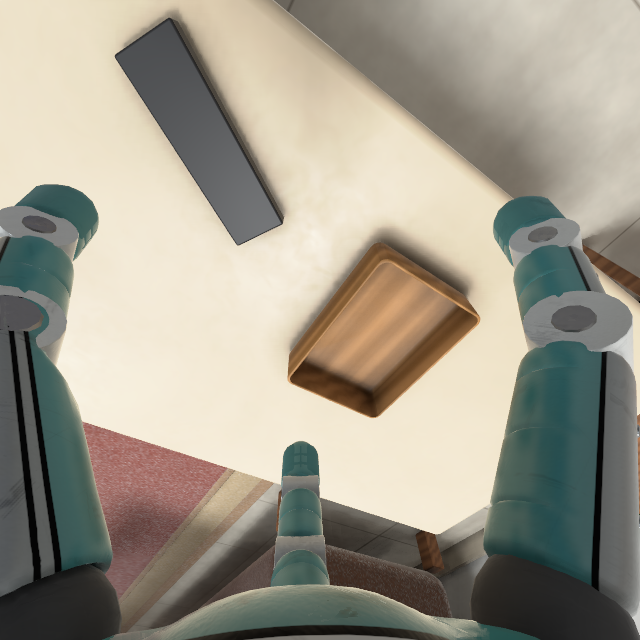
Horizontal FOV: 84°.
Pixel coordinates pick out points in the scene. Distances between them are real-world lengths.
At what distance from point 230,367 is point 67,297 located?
1.212 feet

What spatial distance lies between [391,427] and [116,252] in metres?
0.415

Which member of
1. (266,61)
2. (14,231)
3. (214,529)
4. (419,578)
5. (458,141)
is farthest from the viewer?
(214,529)

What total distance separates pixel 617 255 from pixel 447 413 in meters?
0.895

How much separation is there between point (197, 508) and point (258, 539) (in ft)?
1.493

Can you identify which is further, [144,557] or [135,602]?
[135,602]

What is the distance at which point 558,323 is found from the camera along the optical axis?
69 mm

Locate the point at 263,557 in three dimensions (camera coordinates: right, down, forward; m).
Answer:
(-0.239, 1.005, 1.484)

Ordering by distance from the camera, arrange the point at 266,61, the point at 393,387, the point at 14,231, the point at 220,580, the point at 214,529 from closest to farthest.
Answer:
the point at 14,231 < the point at 266,61 < the point at 393,387 < the point at 214,529 < the point at 220,580

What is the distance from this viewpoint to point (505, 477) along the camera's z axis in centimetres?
5.6

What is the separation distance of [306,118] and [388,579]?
182.6 cm

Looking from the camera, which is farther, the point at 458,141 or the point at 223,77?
the point at 458,141

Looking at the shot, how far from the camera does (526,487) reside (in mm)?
51

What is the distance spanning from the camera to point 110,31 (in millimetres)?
254

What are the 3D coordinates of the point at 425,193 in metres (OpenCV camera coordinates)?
(0.098, -0.117, 0.326)

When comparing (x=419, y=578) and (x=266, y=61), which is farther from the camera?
(x=419, y=578)

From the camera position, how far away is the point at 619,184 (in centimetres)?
89.0

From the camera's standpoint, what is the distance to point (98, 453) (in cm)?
140.2

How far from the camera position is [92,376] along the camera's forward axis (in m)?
0.442

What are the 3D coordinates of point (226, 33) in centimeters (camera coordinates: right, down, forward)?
(-6.8, -21.0, 25.7)

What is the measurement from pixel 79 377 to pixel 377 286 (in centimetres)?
38.6

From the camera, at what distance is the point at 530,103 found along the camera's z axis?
78.4cm

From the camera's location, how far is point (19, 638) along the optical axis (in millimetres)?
38
